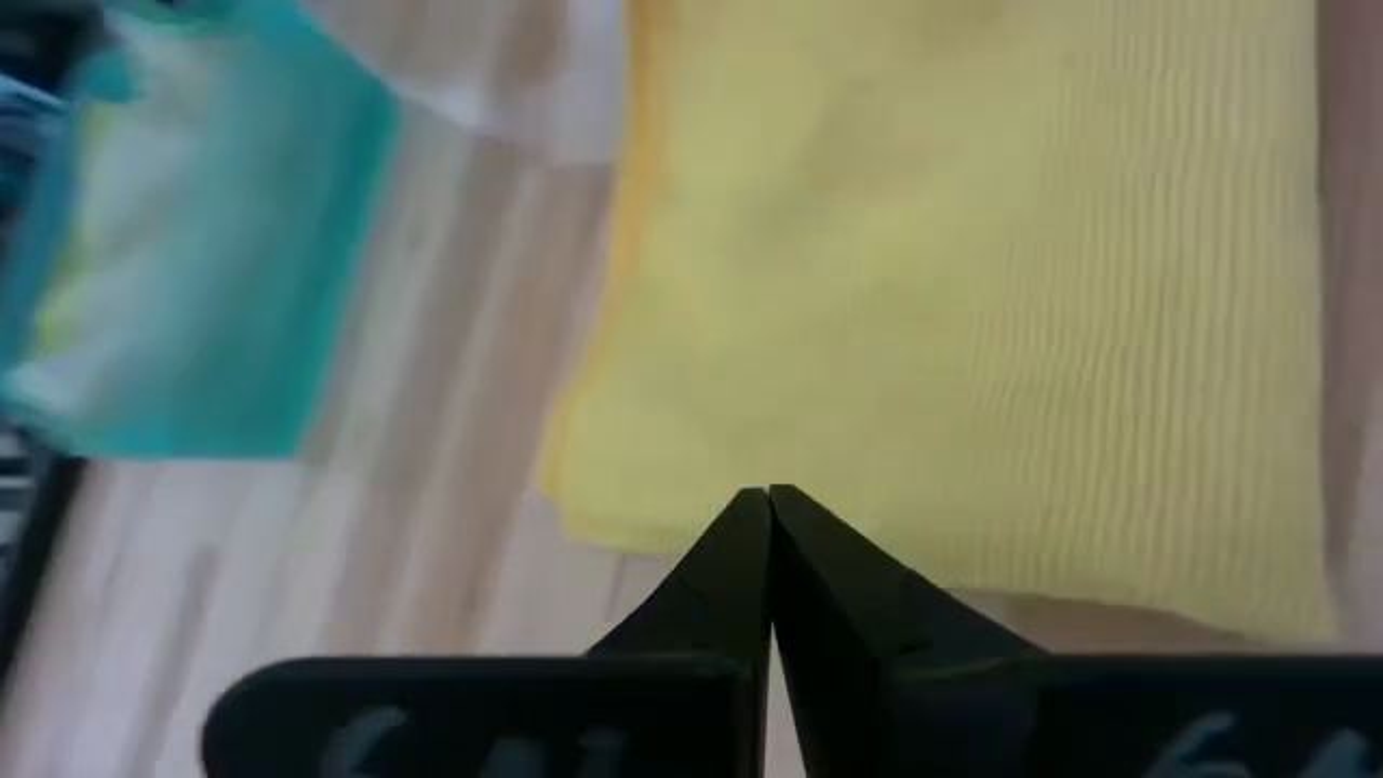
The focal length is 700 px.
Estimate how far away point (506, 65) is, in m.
0.263
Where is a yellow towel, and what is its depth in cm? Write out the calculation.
Pixel: (958, 316)
Edge pixels: (601, 319), (1314, 319)
Size in the image = 1314 - 601 = 713 px
Actual size: about 15.0 cm
Distance = focal length * actual size / size in the image = 700 * 15.0 / 713 = 14.7 cm
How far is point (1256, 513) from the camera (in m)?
0.106
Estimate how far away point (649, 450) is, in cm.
17.6
